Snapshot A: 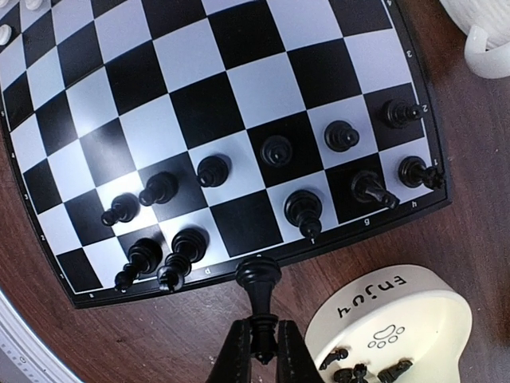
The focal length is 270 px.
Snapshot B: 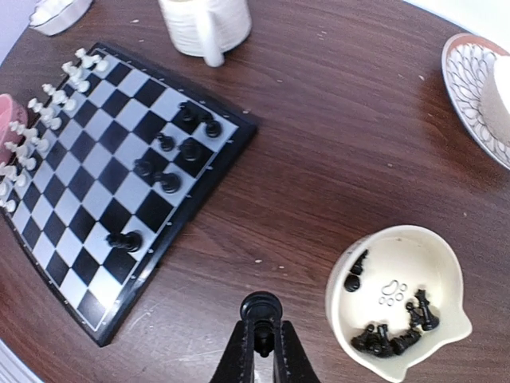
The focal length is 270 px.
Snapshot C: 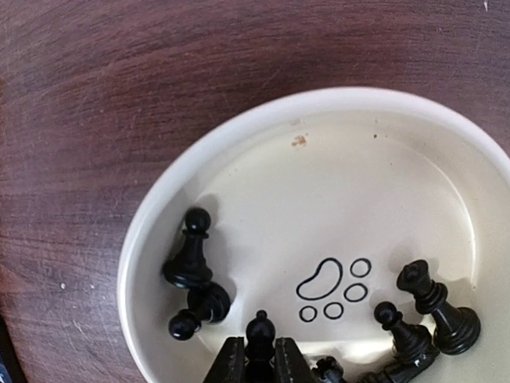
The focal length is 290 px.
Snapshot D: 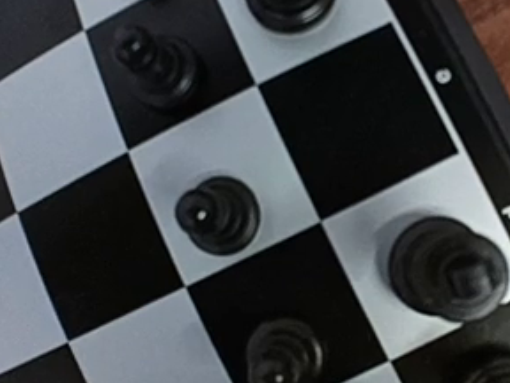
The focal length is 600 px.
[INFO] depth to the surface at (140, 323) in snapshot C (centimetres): 7.7
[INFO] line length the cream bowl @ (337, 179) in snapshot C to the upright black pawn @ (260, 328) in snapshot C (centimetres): 5.6
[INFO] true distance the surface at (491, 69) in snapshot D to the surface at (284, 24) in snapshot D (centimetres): 4.5
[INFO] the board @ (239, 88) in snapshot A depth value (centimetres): 12.7
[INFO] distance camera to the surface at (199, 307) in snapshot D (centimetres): 12.3
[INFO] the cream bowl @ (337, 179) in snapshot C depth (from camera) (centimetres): 8.5
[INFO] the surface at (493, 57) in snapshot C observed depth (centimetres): 7.7
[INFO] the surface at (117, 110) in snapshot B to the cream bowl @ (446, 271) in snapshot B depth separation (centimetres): 6.6
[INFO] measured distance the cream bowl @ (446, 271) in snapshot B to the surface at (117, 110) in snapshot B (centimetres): 38.2
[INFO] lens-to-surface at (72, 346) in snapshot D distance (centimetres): 12.9
